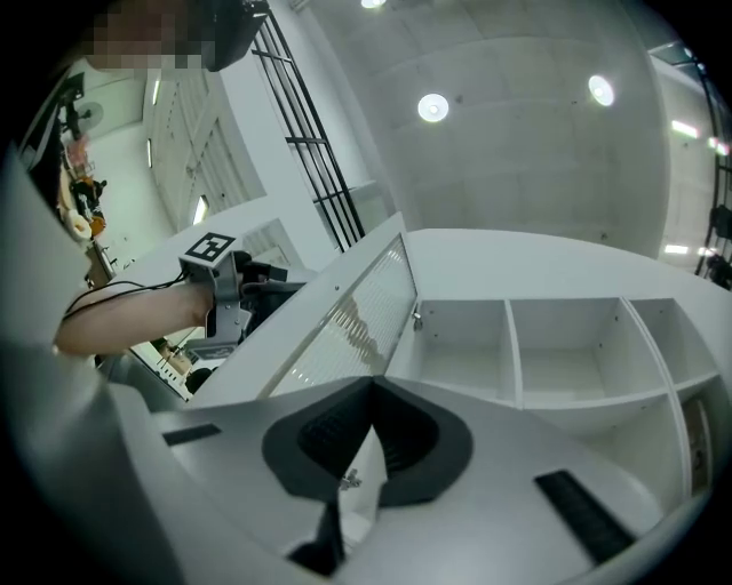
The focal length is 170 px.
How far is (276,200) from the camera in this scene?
1252 mm

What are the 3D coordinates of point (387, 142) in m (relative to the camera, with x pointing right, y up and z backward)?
(0.357, 3.298, -3.144)

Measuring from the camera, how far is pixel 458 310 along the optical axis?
0.512 meters

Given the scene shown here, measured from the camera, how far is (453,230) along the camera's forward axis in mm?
1800

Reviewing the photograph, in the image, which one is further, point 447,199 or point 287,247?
point 447,199

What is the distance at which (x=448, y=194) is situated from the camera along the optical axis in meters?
3.985

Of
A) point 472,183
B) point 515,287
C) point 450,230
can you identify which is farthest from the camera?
point 472,183

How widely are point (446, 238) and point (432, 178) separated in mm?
3347

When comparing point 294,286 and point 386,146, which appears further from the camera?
point 386,146

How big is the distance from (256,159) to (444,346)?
183.5cm

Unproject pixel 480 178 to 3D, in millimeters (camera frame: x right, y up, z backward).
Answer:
(2681, 2721, -3364)

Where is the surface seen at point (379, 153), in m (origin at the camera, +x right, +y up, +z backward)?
(0.160, 2.715, -2.907)

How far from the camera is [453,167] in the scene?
349.1 cm

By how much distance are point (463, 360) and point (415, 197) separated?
191.44 inches

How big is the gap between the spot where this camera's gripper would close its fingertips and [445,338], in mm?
604

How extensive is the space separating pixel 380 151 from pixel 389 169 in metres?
0.434

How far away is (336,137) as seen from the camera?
2436 mm

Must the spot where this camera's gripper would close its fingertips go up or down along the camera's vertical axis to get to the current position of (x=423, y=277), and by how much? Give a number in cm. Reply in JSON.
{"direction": "up", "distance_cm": 14.4}

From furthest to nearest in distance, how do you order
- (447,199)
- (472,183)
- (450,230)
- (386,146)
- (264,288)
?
(447,199), (472,183), (386,146), (450,230), (264,288)

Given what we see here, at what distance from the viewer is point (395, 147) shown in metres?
3.440

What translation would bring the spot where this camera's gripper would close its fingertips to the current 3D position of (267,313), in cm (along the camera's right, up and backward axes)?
(-12.7, 2.3, -9.5)

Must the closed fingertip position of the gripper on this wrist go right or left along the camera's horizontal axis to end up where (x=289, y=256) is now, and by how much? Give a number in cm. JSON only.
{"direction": "left", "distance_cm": 76.5}

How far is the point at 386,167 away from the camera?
313.4 cm

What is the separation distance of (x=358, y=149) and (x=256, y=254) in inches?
113.51

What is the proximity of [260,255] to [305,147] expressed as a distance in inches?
57.41

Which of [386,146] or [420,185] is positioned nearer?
[386,146]

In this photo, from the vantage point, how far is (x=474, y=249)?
1.270 meters
